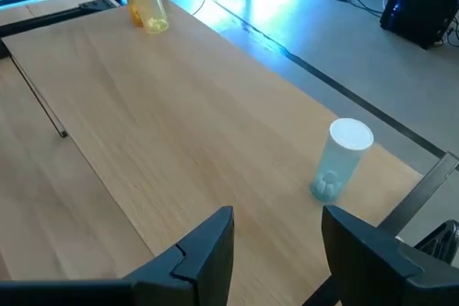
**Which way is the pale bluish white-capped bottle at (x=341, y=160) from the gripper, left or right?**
Right

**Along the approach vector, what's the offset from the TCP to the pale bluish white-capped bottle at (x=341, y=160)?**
3.0 inches

